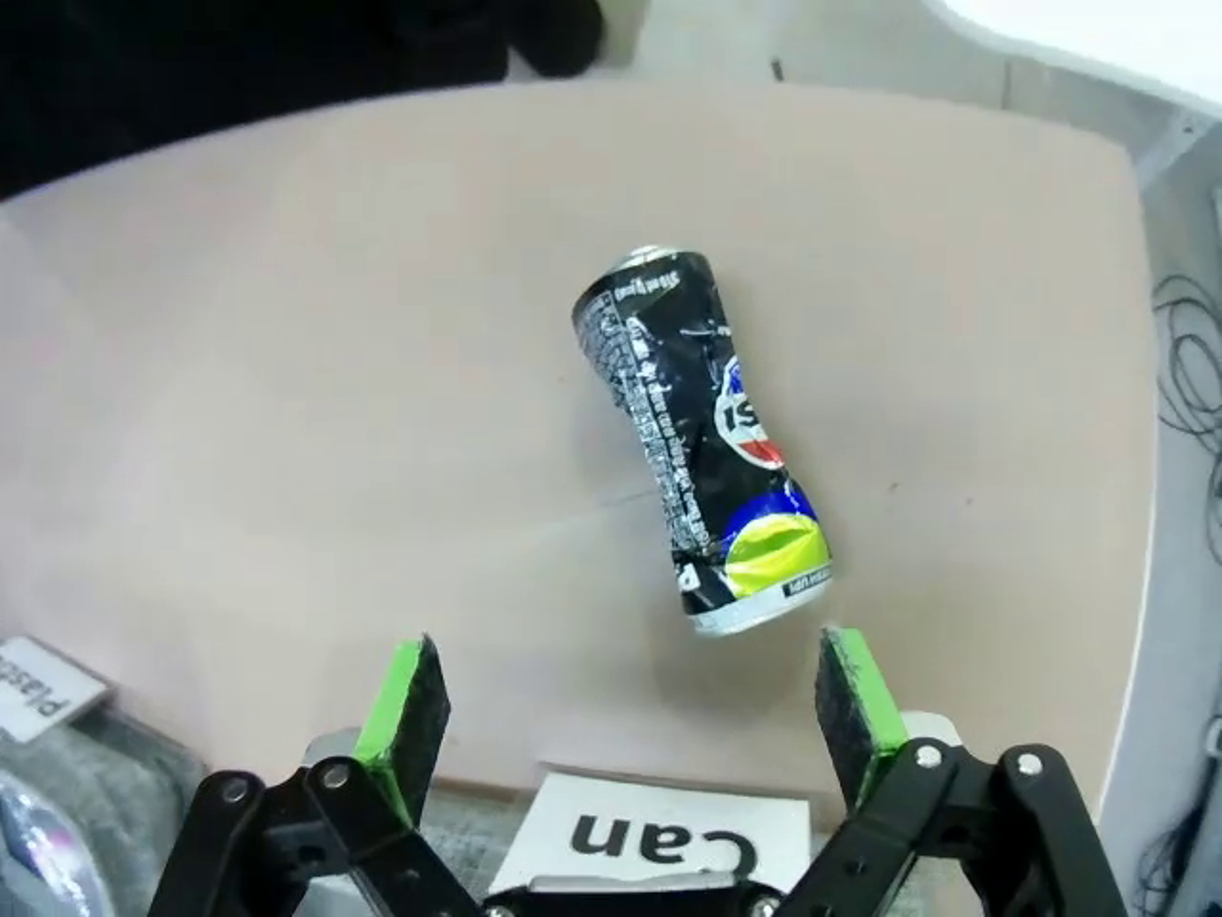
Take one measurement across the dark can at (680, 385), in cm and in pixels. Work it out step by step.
Actual size ≈ 13.1 cm
Edges: (629, 254), (772, 617)
Size in the image = √((772 - 629)² + (617 - 254)²) = 390 px
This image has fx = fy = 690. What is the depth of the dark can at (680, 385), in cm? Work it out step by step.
Depth = focal length · actual size / size in the image = 690 · 13.1 / 390 = 23.2 cm
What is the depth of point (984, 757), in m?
0.244
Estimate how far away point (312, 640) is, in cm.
30.3
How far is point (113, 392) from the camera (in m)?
0.342
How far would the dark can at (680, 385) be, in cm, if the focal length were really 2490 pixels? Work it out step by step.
Depth = focal length · actual size / size in the image = 2490 · 13.1 / 390 = 83.6 cm
